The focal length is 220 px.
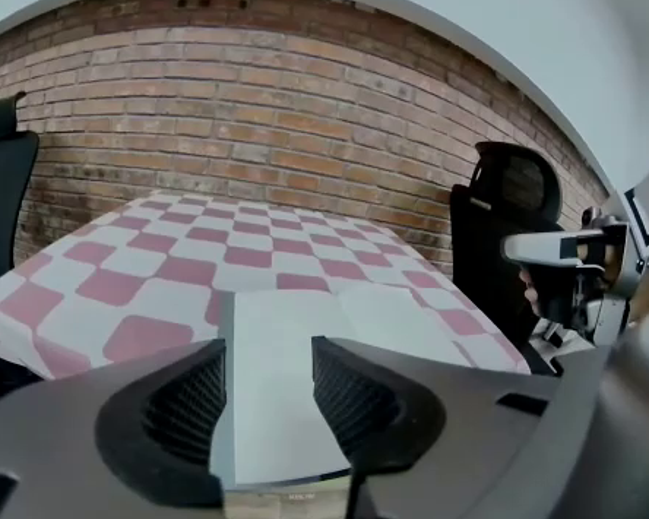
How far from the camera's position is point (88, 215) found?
0.521 metres

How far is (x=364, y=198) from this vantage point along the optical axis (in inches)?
29.32

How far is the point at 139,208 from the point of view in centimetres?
40.9

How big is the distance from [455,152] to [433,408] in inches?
36.64

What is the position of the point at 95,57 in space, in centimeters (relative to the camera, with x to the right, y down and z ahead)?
(-69.6, -64.9, 28.1)

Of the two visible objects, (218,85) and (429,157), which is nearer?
(218,85)

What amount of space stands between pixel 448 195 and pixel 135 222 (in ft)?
3.298

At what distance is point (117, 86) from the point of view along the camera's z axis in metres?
0.364

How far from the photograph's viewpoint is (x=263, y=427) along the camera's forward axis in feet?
0.496

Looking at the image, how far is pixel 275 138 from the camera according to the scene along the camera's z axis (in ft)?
1.919

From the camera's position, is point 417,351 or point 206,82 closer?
point 417,351

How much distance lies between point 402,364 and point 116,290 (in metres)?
0.308

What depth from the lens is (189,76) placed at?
429mm

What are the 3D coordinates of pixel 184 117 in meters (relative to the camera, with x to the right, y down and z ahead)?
(-0.399, -0.423, 0.484)

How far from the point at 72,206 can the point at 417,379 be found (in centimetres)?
108.3

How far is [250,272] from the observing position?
33.1 centimetres

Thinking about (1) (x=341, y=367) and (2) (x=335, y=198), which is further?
(2) (x=335, y=198)

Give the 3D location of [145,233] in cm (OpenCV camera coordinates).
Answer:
(-33.6, -4.3, 32.9)

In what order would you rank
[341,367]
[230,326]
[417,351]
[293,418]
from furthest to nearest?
[417,351]
[230,326]
[293,418]
[341,367]

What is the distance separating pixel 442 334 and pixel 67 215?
3.947 feet

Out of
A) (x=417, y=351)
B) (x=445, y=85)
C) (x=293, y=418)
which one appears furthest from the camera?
(x=445, y=85)

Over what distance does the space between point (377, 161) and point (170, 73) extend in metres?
0.715

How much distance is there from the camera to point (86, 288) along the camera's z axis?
17.8 centimetres
